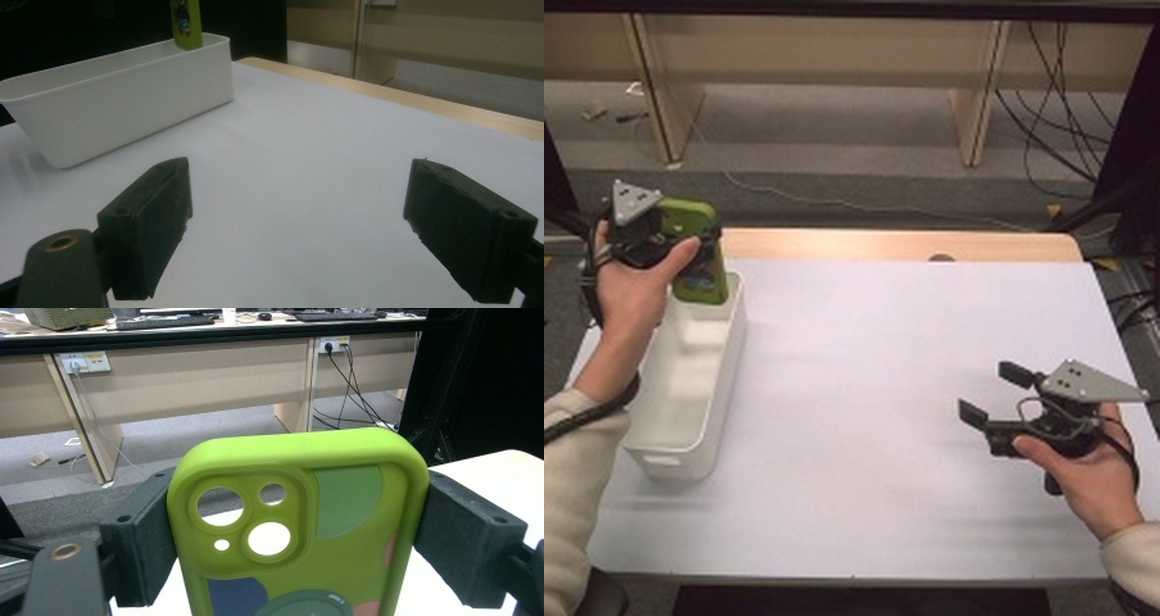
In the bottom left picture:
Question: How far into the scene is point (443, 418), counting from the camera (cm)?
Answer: 131.0 cm

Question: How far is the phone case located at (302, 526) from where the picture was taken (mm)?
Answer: 85 mm

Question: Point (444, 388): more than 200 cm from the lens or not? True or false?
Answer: false

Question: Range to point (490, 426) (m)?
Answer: 1.175 m

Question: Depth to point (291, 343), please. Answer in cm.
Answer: 145.5 cm

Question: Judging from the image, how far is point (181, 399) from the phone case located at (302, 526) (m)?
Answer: 1.512 m

